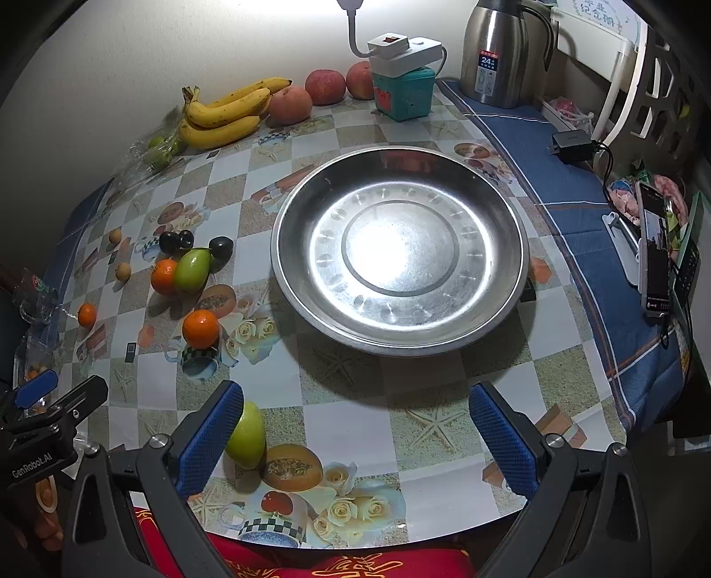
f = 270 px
Quick one: depth of the surface at x=507, y=206?

About 8.9 in from the camera.

Can you tell me which is farther away, the surface at x=466, y=497 or the surface at x=294, y=226?

My answer is the surface at x=294, y=226.

Which sits in front relative to the camera, the green fruit located at x=249, y=434 or the surface at x=387, y=327?

It's the green fruit located at x=249, y=434.

Report the point-to-point distance between the green fruit located at x=249, y=434 and the surface at x=158, y=286.

Straight line: 7.6 in.

How far away does the surface at x=520, y=506 sit from the point where this was shot?

Maybe 5.7 in.

What's the camera depth reading for the surface at x=158, y=286?

The camera is 9.5 in from the surface at x=158, y=286.

How far away does the surface at x=293, y=435 sit from the point where this was shot?

7.8 in or so.

Can you estimate how far the surface at x=387, y=327 is from the surface at x=293, y=435?

Around 4.6 in, point to point.

